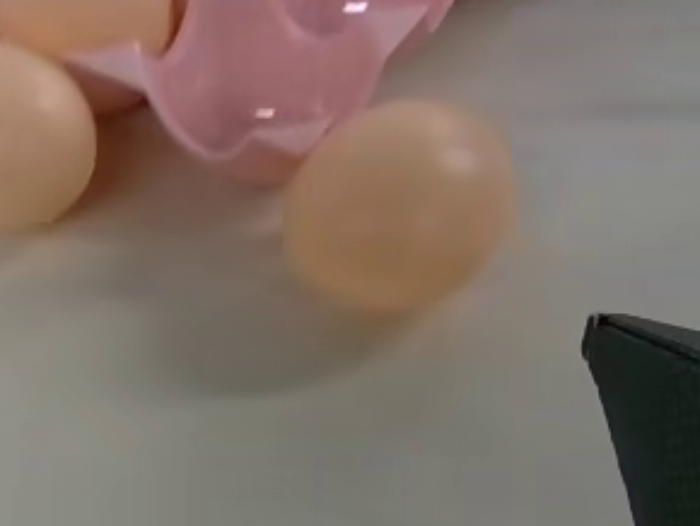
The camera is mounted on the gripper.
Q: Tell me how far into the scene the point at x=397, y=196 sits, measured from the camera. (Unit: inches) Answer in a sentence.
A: The point at x=397, y=196 lies at roughly 6.5in from the camera.
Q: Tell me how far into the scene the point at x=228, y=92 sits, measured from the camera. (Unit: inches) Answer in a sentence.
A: The point at x=228, y=92 lies at roughly 8.6in from the camera.
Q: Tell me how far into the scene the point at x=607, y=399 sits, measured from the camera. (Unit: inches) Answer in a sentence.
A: The point at x=607, y=399 lies at roughly 4.1in from the camera.
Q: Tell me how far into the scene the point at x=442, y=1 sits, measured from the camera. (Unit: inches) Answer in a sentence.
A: The point at x=442, y=1 lies at roughly 9.1in from the camera.
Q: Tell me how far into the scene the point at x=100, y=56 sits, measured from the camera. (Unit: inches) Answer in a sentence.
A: The point at x=100, y=56 lies at roughly 7.8in from the camera.
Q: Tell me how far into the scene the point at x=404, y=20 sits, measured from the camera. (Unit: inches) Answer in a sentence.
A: The point at x=404, y=20 lies at roughly 8.6in from the camera.
